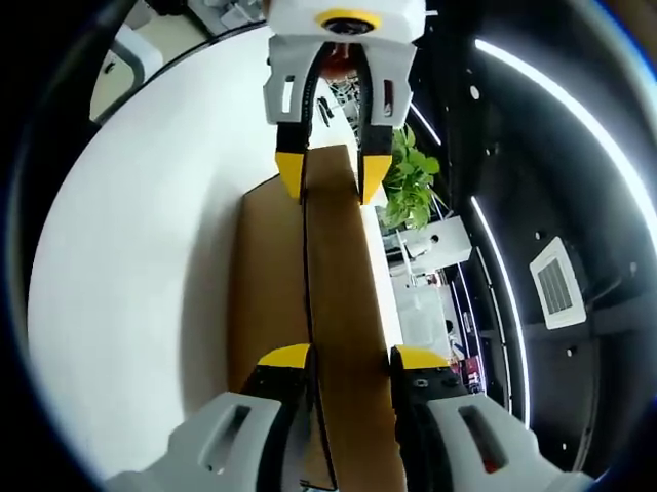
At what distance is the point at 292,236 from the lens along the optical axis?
16.8cm

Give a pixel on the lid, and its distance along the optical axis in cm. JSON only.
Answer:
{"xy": [344, 297], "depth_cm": 12.3}

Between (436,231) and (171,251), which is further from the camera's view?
(436,231)

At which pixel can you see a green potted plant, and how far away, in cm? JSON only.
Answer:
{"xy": [412, 185], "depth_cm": 67.0}

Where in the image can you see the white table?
[132, 246]

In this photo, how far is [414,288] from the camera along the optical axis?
1.173 metres

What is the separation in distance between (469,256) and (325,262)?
582.7cm

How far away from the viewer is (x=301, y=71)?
11.2cm

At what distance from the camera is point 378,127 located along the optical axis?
14.4 cm

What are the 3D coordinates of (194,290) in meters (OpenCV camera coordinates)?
(-0.128, 0.035, 0.151)

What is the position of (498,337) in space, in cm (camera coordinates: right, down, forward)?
(362.1, 205.6, 380.5)

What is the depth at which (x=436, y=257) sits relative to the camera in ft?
16.855

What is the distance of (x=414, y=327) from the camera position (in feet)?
3.565

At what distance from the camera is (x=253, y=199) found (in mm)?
233

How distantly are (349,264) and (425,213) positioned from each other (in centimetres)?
67.3

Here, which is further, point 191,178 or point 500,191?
point 500,191

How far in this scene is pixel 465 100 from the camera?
8.052ft

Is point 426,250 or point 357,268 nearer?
point 357,268

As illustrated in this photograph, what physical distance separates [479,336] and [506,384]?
5.244ft

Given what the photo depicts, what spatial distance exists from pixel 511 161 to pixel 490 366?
495.0 cm
